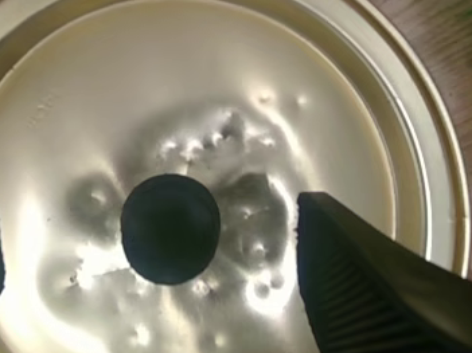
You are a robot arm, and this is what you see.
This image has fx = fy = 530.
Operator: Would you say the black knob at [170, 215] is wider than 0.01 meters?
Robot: Yep.
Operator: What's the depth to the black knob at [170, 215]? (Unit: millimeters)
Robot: 143 millimeters.
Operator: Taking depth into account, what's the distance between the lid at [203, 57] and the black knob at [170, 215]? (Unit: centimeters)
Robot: 5.1 centimeters.
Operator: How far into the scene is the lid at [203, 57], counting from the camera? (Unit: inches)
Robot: 6.4 inches.
